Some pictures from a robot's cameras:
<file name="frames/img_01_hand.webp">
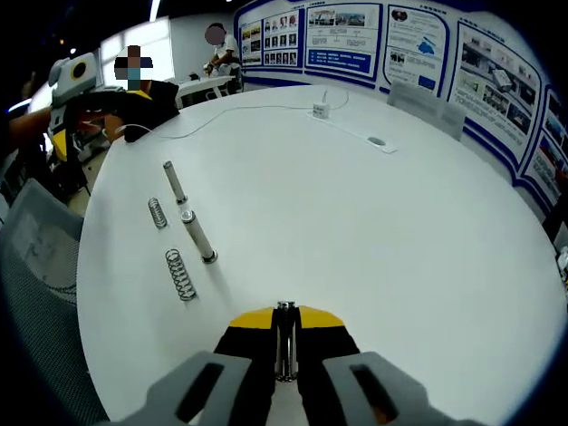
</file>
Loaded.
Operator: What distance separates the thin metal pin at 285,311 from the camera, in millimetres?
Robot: Looks like 111 mm.
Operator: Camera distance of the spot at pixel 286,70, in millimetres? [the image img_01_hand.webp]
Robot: Roughly 2582 mm from the viewpoint.
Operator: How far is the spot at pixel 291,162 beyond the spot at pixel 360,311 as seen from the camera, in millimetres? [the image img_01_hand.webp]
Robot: About 152 mm.
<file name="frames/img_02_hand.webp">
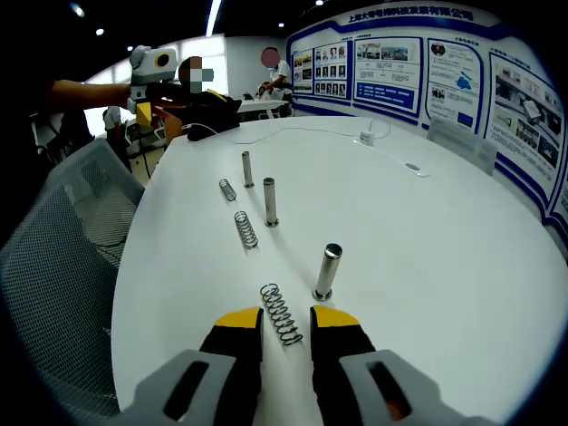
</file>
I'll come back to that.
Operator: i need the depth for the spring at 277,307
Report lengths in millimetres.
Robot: It's 141 mm away.
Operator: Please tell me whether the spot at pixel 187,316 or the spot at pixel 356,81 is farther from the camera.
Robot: The spot at pixel 356,81.
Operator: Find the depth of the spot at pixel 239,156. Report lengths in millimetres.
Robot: 425 mm or so.
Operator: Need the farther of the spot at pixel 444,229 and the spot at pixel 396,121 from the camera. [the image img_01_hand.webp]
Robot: The spot at pixel 396,121 is further.
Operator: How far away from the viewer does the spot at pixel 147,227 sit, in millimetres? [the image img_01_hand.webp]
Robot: Estimated at 196 mm.
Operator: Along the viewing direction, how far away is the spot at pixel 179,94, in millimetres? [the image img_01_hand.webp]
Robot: Looks like 1543 mm.
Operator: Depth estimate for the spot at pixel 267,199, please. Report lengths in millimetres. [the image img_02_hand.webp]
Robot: Roughly 204 mm.
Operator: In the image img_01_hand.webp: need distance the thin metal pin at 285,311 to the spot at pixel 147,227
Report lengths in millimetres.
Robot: 196 mm or so.
